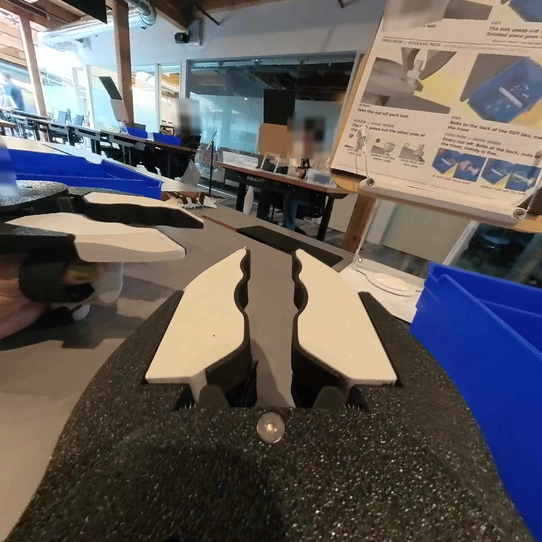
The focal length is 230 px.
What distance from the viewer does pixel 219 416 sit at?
0.050 m

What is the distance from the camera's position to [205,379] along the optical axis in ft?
0.205

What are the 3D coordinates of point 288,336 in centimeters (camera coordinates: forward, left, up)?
(24.7, -1.9, -7.1)

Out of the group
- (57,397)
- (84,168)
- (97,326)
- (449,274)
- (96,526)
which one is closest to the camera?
(96,526)

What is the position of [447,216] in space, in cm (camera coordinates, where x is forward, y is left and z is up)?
(306.3, -237.5, 72.8)

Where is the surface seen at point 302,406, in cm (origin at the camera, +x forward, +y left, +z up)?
(17.7, -2.5, -10.6)

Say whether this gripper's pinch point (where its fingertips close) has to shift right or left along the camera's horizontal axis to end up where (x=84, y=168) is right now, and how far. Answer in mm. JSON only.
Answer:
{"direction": "left", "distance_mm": 360}

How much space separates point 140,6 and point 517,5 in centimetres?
565.4

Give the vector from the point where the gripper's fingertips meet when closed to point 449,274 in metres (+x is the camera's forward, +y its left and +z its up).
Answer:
(0.092, -0.185, -0.014)

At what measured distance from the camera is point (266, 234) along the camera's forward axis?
58.3cm

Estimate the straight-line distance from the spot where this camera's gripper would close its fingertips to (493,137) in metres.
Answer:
0.392

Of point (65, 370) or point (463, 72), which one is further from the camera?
point (463, 72)

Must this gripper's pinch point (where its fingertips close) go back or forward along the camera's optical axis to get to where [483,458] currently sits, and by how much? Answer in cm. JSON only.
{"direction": "back", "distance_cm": 9.5}

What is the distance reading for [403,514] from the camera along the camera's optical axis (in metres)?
0.038

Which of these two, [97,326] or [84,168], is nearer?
[97,326]

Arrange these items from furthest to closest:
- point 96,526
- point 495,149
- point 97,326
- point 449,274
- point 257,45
1. point 257,45
2. point 495,149
3. point 449,274
4. point 97,326
5. point 96,526

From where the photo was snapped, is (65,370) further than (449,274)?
No

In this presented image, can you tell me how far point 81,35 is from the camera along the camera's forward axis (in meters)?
4.889

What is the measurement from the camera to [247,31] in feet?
12.769

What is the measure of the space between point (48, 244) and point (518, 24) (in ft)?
1.877

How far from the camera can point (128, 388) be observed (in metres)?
0.059

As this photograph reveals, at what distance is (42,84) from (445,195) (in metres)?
7.958

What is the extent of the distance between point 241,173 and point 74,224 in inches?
88.34

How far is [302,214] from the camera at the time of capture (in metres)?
2.557

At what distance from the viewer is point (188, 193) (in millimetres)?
724

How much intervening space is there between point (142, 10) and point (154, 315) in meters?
5.939

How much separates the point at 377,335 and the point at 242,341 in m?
0.044
